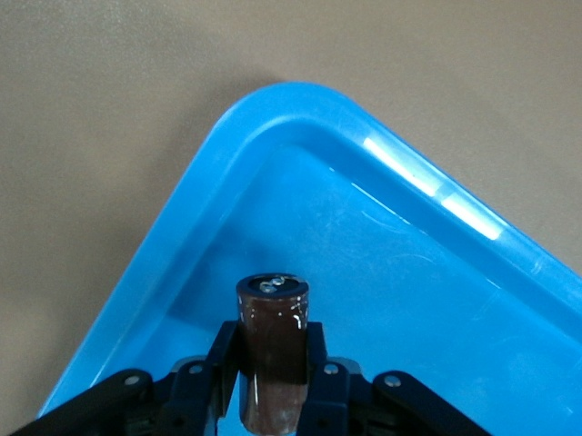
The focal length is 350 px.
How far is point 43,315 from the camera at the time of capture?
168 mm

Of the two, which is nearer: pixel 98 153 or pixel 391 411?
pixel 391 411

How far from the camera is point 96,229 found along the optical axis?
0.524ft

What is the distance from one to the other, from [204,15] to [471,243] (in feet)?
0.49

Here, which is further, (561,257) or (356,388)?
(561,257)

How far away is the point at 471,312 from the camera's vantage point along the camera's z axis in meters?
0.19

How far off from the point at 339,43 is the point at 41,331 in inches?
7.62

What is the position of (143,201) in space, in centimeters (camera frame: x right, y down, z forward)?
(-6.8, -0.9, 15.8)

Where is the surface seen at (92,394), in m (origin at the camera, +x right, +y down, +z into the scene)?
(-0.059, 0.051, 0.102)

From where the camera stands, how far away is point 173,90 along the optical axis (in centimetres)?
14.8

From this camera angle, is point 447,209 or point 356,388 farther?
point 447,209

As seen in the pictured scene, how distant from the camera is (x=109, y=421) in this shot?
0.10 m

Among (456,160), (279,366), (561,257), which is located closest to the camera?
(279,366)

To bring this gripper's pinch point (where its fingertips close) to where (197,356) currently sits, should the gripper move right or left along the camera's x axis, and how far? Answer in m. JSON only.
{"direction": "left", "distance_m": 0.026}

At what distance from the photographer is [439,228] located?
15.9cm

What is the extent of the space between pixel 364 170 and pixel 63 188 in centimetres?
13.1

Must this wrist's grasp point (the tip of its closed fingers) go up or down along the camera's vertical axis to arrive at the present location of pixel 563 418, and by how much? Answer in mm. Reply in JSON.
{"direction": "down", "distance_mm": 60}

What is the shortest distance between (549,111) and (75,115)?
0.21 meters

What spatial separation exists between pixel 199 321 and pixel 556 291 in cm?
16.6

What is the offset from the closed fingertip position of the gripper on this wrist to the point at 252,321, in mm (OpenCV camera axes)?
(-5, -25, -32)

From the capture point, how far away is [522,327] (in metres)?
0.20

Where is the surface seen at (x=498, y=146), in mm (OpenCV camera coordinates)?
(99, -36, 169)

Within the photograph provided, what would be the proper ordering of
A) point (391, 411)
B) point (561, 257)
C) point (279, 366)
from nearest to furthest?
1. point (391, 411)
2. point (279, 366)
3. point (561, 257)

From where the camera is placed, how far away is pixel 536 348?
0.20m

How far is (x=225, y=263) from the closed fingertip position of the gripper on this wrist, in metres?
0.05

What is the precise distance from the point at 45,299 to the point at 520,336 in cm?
25.0

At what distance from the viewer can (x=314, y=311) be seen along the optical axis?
0.18 meters
